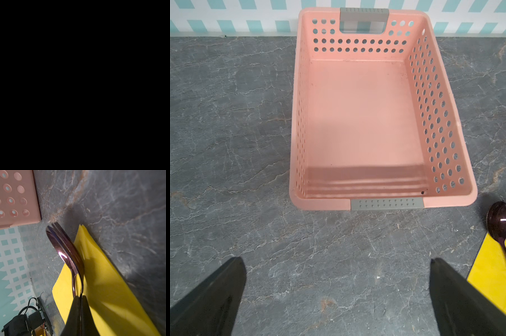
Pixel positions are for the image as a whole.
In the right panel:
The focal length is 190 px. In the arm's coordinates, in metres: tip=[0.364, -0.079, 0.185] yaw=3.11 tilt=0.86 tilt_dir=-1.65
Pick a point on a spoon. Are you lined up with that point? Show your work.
Spoon: pixel (498, 224)
Where the gripper would land if lowered vertically: (328, 254)
Error right in the picture ~ 0.241 m
Error up in the picture ~ 0.034 m
Picture right, in the arm's axes = (cos(yaw), sin(yaw)) = (cos(3.11), sin(3.11)) = (-1.000, 0.032)
Picture up, in the arm's axes = (-sin(yaw), cos(yaw)) = (-0.032, -1.000)
Move = error right * picture right + error up * picture up = 0.241 * (-1.000, 0.032) + 0.034 * (-0.032, -1.000) = (-0.242, -0.026) m
Target = tip + move = (0.364, -0.079) + (-0.242, -0.026) = (0.122, -0.105) m
Length of the move = sqrt((-0.242)**2 + (-0.026)**2) = 0.243 m
Lined up (within 0.02 m)? 0.243 >= 0.02, so no
